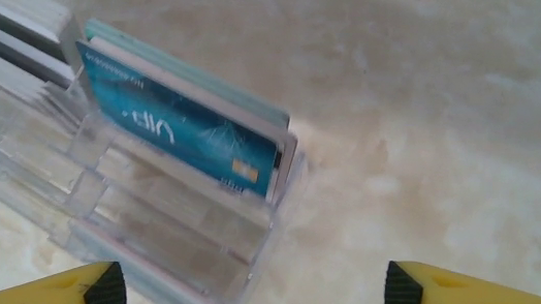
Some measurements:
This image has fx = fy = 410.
Question: what move, relative to the hand itself, reaches the blue card near (x=181, y=129)
Answer: Left: 0.028 m, up: 0.004 m, forward: 0.072 m.

